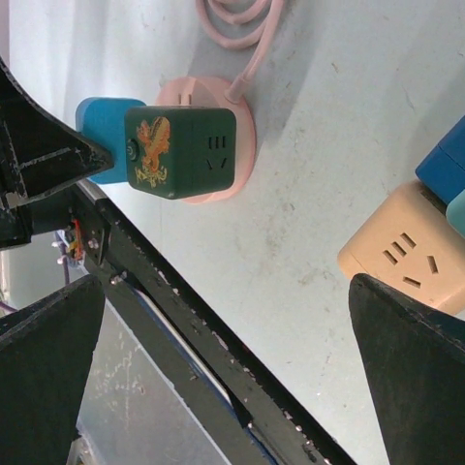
Which direction, right or left, should a viewer glance to move from the dark green box-shaped adapter @ (x=181, y=142) over to the plug @ (x=406, y=247) in this picture? Right.
In a top-to-bottom list of what's in the photo, would the dark green box-shaped adapter @ (x=181, y=142) be placed after the plug @ (x=406, y=247)? No.
Does the plug @ (x=406, y=247) sit sideways between the dark green box-shaped adapter @ (x=181, y=142) and the image's left edge? No.
Which wording, closer to or farther from, turns 'the round pink plastic power socket @ (x=190, y=91) is ___ the lens than the plug @ (x=406, y=247)' into an incorrect statement? Closer to.
